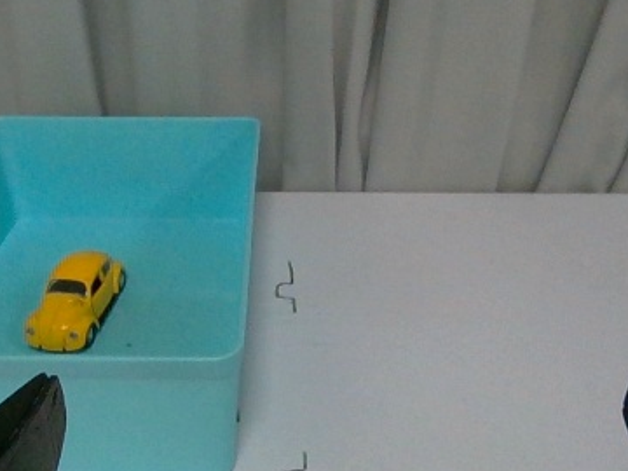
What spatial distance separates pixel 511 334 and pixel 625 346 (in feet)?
0.266

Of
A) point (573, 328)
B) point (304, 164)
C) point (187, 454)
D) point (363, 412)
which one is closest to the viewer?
point (187, 454)

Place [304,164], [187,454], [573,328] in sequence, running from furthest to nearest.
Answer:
[304,164] > [573,328] > [187,454]

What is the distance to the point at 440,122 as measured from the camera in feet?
2.060

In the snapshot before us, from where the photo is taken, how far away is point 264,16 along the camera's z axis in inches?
22.71

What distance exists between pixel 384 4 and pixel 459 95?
4.07 inches

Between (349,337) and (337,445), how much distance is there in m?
0.102

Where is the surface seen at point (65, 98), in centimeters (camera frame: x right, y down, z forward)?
(-21.8, -12.0, 59.8)

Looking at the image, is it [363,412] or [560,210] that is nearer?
[363,412]

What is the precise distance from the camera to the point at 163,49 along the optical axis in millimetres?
583

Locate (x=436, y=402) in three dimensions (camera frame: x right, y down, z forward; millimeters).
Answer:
(80, 109, 460)

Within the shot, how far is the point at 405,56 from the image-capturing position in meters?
0.590

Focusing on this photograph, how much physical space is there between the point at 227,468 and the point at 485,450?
157mm

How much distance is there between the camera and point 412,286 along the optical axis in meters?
0.573

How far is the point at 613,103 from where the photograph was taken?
2.090ft

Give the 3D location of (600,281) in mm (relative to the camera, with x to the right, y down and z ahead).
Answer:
(239, 39, 596)

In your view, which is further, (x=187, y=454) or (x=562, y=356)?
(x=562, y=356)

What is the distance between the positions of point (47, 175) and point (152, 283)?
0.487 feet

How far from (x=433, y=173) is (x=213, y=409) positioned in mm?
373

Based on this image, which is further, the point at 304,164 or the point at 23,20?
the point at 304,164

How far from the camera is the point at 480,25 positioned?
0.580 meters

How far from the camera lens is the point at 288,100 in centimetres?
60.2

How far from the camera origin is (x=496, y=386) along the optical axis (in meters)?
0.474
